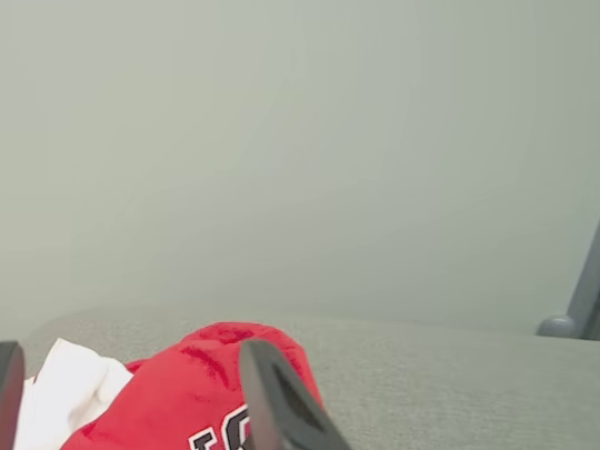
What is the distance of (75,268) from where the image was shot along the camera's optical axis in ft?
2.648

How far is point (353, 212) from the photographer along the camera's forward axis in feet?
2.525

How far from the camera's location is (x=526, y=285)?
31.37 inches

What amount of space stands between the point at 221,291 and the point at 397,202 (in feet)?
0.864

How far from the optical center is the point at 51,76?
716 millimetres

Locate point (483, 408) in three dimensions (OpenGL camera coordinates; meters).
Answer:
(0.112, -0.114, -0.366)

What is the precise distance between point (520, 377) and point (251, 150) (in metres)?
0.446

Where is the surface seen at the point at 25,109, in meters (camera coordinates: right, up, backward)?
(-0.379, 0.170, -0.730)

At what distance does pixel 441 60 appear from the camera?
71.6 cm

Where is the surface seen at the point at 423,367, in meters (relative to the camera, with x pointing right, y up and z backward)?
(0.085, -0.101, -0.411)

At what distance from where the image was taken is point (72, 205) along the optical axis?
2.540 ft

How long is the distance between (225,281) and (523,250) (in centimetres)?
38.1

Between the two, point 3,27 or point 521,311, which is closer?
point 3,27

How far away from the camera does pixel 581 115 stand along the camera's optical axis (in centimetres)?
73.2

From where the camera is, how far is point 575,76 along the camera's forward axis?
720 millimetres

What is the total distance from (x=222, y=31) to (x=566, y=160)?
0.428 meters

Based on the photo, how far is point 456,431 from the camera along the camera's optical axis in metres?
0.338

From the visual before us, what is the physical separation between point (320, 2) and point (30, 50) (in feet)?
1.218

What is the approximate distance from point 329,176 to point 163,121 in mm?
227
